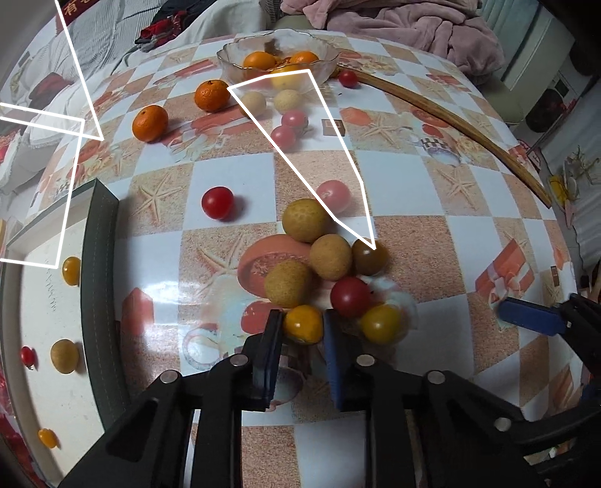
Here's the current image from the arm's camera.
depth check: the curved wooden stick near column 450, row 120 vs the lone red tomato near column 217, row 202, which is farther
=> the curved wooden stick
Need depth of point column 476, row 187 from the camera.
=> 174 mm
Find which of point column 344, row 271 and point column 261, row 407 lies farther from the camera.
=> point column 344, row 271
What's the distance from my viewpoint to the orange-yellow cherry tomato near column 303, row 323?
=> 110 mm
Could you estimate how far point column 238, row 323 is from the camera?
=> 126 mm
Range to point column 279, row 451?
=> 101 mm
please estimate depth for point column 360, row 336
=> 127 mm
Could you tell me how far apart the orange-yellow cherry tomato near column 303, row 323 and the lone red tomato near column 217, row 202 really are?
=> 88 mm
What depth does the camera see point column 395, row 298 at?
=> 136 mm
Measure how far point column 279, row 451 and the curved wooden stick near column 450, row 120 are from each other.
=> 350 mm
